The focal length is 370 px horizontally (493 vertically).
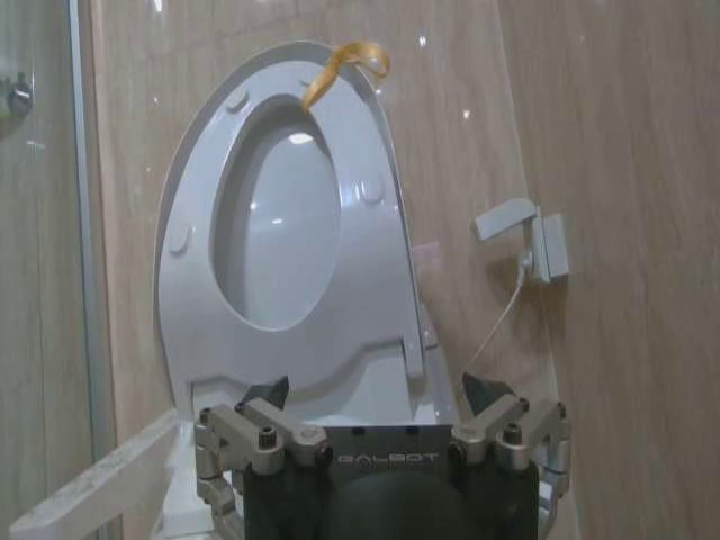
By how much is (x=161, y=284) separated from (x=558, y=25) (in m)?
0.69

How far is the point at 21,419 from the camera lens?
712 millimetres

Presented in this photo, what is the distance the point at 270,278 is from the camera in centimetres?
54.0

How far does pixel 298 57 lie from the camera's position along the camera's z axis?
1.921ft

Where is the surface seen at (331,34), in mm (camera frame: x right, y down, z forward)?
(-88, -455, 898)

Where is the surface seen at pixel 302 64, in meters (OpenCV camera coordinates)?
(-0.102, -0.255, 0.574)

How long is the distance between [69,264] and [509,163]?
104.1 cm

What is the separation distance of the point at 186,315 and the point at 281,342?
14.2cm

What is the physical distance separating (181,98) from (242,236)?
0.55 metres

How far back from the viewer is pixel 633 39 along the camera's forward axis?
1.413 feet

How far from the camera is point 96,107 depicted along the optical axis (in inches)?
36.91

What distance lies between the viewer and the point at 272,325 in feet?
1.71

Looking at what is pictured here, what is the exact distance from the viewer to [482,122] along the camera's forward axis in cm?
84.0

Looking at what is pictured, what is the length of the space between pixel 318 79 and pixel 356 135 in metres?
0.09

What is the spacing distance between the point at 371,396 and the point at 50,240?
832 millimetres

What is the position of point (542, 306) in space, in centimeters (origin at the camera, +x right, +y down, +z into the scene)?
(37.4, 4.4, 77.4)

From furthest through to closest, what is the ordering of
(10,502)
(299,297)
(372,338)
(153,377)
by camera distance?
1. (153,377)
2. (10,502)
3. (299,297)
4. (372,338)

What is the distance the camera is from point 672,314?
0.42 m

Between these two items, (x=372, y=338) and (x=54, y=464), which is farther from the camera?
(x=54, y=464)

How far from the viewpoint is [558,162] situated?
653 mm

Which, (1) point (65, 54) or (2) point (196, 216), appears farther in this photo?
(1) point (65, 54)

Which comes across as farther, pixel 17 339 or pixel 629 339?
pixel 17 339

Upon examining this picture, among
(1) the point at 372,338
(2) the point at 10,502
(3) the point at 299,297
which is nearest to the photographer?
(1) the point at 372,338
